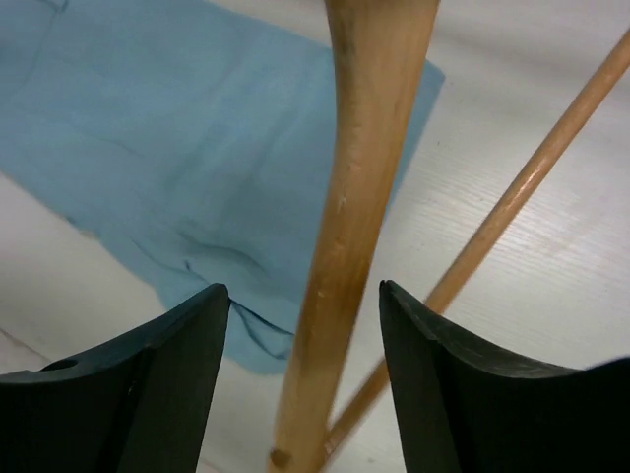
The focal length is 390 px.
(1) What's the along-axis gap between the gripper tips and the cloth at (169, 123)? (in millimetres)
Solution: 247 mm.
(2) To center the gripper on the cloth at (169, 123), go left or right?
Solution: Left.
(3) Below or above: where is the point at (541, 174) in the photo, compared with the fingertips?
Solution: Above.
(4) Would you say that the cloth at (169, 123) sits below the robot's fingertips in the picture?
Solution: No.
